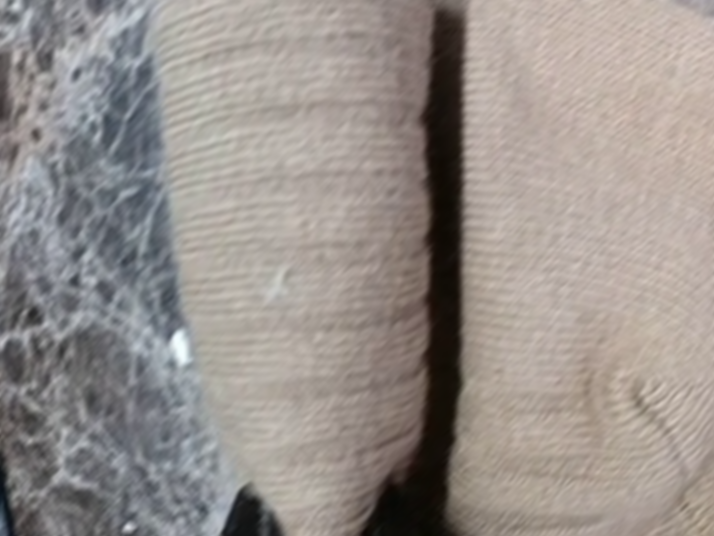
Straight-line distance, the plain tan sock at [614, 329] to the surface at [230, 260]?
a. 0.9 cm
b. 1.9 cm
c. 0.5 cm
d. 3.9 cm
d
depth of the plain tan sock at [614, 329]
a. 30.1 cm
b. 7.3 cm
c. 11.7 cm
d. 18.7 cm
b
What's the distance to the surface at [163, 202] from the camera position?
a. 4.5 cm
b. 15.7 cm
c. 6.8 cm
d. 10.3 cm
d
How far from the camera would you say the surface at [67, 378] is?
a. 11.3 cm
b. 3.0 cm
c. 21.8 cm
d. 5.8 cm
a
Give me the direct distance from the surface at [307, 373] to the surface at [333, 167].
1.9 cm
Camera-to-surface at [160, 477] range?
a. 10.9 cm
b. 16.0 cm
a
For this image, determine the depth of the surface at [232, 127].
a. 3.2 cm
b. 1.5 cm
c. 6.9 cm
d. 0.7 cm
c
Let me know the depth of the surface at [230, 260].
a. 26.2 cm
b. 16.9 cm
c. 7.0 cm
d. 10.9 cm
c
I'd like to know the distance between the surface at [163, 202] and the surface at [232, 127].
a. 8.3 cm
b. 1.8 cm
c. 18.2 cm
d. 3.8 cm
d
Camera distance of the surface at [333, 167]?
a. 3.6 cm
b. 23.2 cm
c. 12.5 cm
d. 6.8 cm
d
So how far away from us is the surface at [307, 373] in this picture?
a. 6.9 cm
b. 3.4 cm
a
